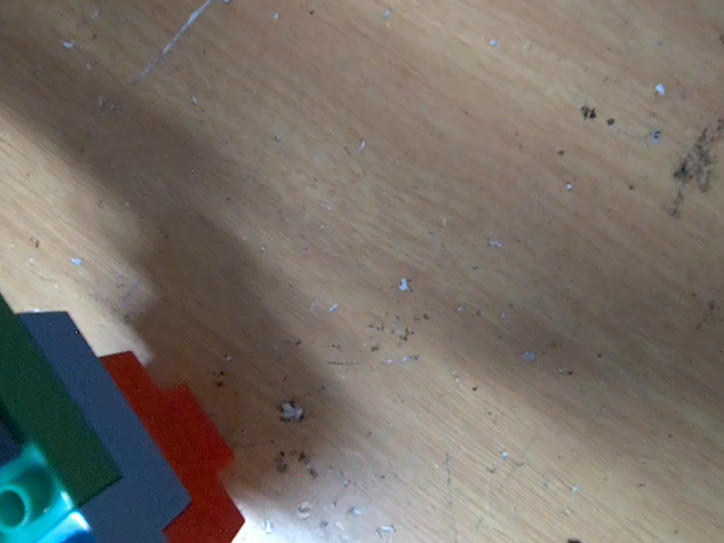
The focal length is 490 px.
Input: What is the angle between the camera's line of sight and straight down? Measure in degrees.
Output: 3
